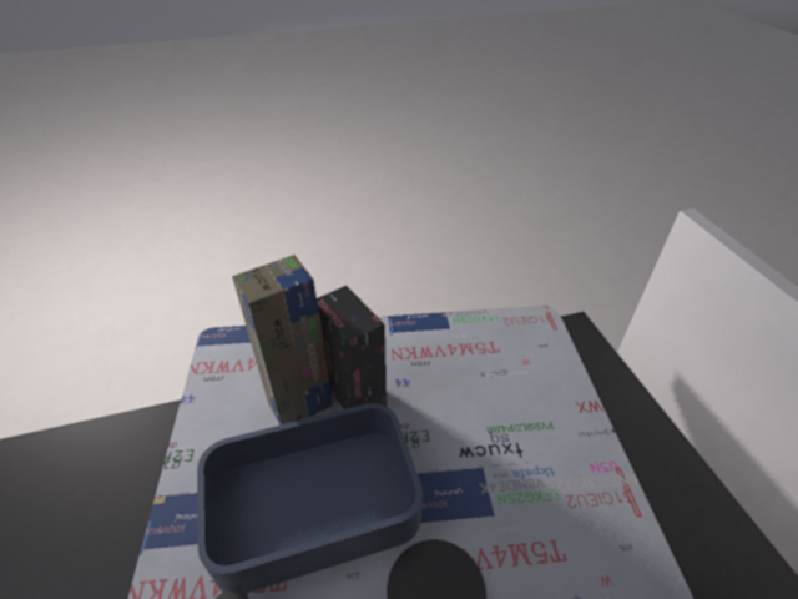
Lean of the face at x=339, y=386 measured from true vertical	0 deg
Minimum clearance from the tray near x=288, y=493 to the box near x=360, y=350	0.007 m
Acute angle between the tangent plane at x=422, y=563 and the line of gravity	90 deg
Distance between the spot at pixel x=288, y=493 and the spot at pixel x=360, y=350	0.163 m
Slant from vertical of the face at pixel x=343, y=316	90 deg
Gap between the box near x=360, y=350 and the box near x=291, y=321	0.006 m
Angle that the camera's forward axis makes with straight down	47 deg
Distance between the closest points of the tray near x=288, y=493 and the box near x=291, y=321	0.026 m
